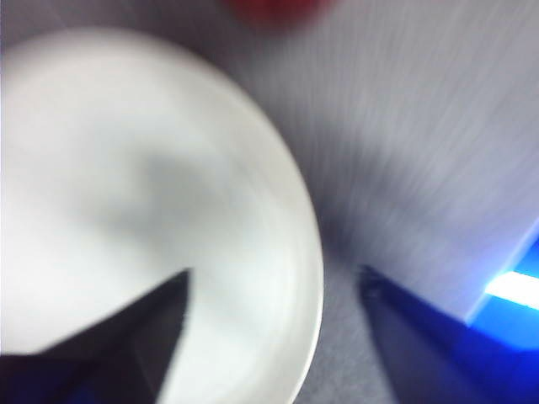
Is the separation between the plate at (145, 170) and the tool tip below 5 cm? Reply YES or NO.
NO.
